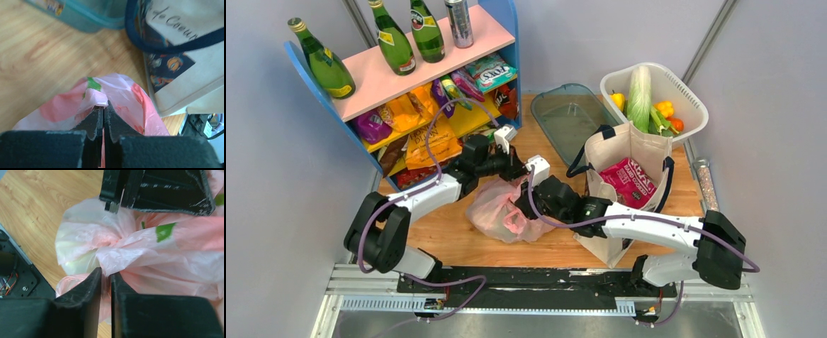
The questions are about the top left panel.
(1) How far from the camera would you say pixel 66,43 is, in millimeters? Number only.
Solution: 284
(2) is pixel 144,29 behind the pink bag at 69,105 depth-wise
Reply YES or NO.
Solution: YES
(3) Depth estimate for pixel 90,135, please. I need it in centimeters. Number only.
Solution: 6.9
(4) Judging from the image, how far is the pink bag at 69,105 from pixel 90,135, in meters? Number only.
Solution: 0.144
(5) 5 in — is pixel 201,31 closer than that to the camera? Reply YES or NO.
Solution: NO
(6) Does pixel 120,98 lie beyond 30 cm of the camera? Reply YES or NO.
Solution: NO
